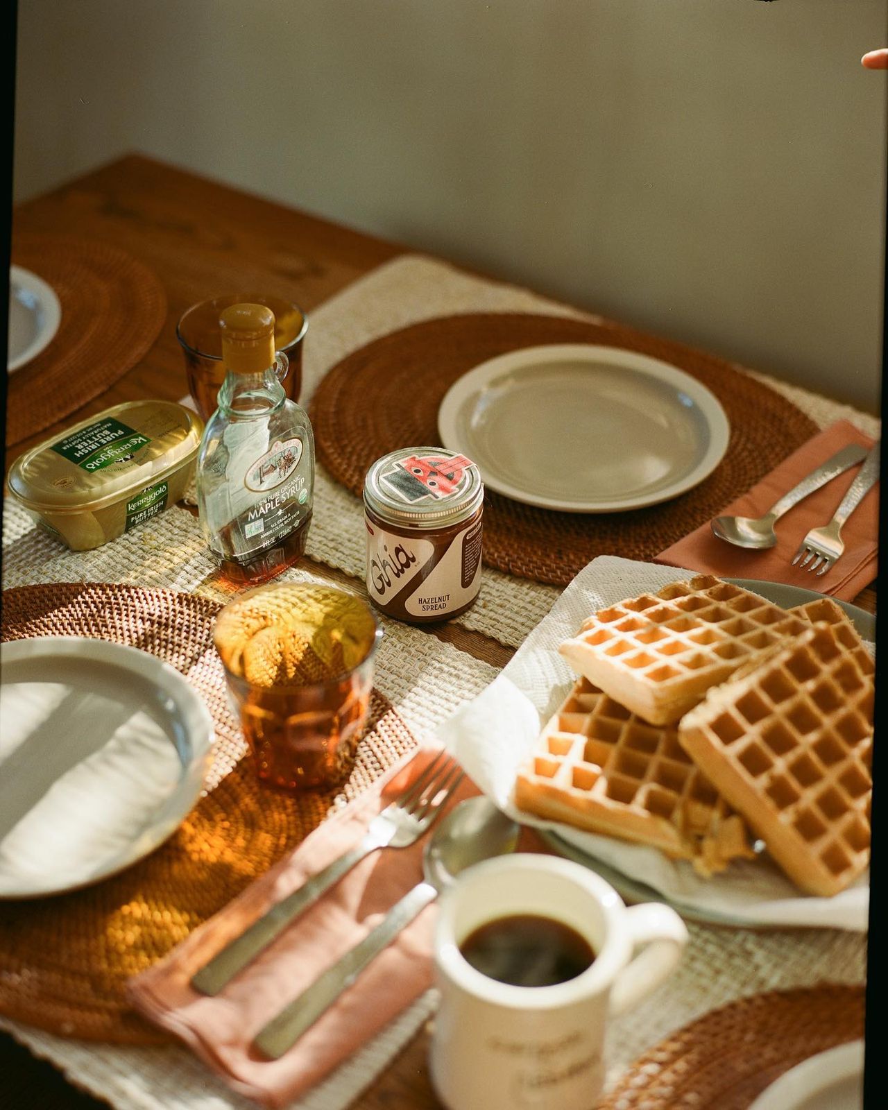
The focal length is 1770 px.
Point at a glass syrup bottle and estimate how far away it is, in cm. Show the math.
Pixel: (254, 458)
Opposite edges: (252, 304), (257, 582)
Size in pixels = √((257 − 252)² + (582 − 304)²) = 278 px
Physical size ≈ 17.9 cm
Depth = focal length × physical size ÷ size in pixels = 1770 × 17.9 ÷ 278 = 114.0 cm
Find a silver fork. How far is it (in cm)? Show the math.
Pixel: (375, 836)
Opposite edges: (195, 989), (460, 769)
Size in pixels = √((460 − 195)² + (989 − 769)²) = 344 px
Physical size ≈ 18.9 cm
Depth = focal length × physical size ÷ size in pixels = 1770 × 18.9 ÷ 344 = 97.2 cm
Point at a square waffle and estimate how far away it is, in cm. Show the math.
Pixel: (796, 755)
Opposite edges: (780, 651), (818, 893)
Size in pixels = √((818 − 780)² + (893 − 651)²) = 245 px
Physical size ≈ 13.3 cm
Depth = focal length × physical size ÷ size in pixels = 1770 × 13.3 ÷ 245 = 96.1 cm
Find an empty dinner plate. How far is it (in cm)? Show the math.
Pixel: (585, 427)
Opposite edges: (438, 415), (727, 440)
Size in pixels = √((727 − 438)² + (440 − 415)²) = 290 px
Physical size ≈ 22.3 cm
Depth = focal length × physical size ÷ size in pixels = 1770 × 22.3 ÷ 290 = 136.1 cm
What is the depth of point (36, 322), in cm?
144.6
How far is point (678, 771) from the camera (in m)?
0.97
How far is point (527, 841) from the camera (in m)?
0.98
